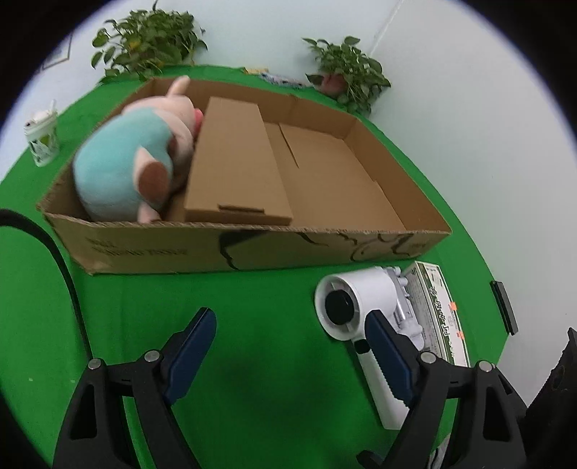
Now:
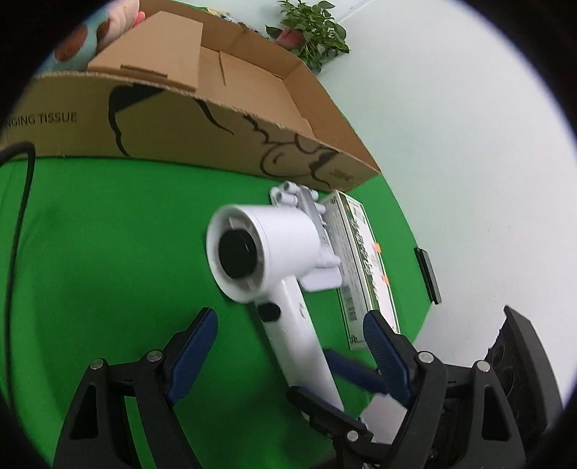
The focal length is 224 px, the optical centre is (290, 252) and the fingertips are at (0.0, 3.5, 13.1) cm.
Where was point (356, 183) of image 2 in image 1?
[433, 244]
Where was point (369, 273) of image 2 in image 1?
[445, 335]
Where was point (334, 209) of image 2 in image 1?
[414, 279]
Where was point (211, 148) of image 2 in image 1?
[310, 257]
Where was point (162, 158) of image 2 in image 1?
[268, 268]
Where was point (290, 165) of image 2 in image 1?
[375, 251]
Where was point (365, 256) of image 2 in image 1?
[443, 320]
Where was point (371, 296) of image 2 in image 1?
[447, 354]
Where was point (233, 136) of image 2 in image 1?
[327, 247]
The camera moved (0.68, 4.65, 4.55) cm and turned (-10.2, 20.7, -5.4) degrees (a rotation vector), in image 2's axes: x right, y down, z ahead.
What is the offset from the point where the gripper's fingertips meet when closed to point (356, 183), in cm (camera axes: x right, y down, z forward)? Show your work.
Match in image 1: (433, 244)
Lens distortion: too large to triangulate
Estimated depth ≈ 29.4 cm
Right of the camera ≈ 9.2 cm
Down from the camera ≈ -9.8 cm
From the fingertips = (right, down, depth) - fingertips = (9.2, -9.8, 29.4) - (0.0, 3.5, 13.1) = (9.2, -13.3, 16.3) cm
Between the fingers? no
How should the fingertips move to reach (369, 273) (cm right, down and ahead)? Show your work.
Match in image 1: (445, 335)
Lens distortion: too large to triangulate
Estimated depth ≈ 22.6 cm
Right of the camera ≈ 8.3 cm
Down from the camera ≈ 2.2 cm
From the fingertips = (right, down, depth) - fingertips = (8.3, 2.2, 22.6) - (0.0, 3.5, 13.1) = (8.3, -1.3, 9.5) cm
Between the fingers? no
